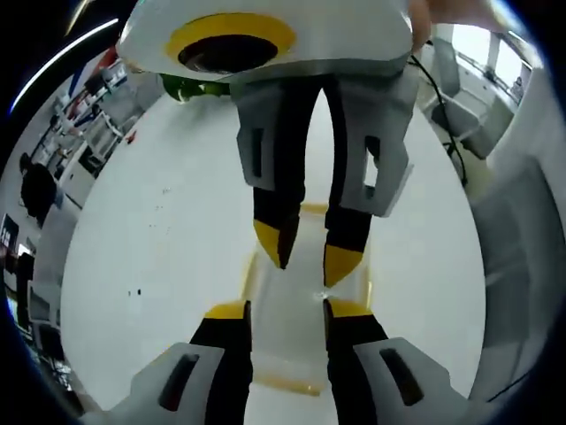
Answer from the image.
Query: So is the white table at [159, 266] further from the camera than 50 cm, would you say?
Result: nope
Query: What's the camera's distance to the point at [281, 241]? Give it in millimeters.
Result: About 128 mm.
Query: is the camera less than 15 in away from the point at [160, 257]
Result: yep
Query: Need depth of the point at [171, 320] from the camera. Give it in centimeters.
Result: Somewhere near 21 cm.
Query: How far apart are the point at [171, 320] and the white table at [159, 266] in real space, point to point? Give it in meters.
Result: Best guess: 0.09 m.
